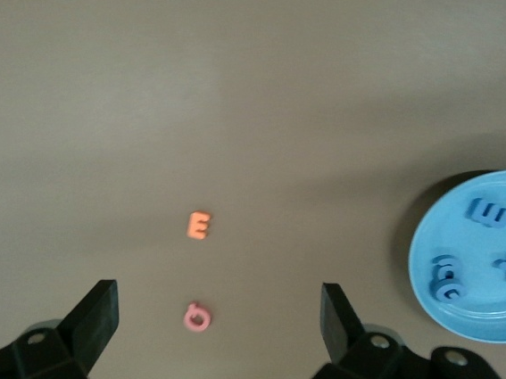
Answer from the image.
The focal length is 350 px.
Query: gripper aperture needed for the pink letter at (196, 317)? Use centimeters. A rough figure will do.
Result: Best guess: 3 cm.
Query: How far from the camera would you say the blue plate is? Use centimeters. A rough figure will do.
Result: Its depth is about 40 cm.
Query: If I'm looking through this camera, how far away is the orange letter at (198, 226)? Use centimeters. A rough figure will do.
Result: Depth: 41 cm.
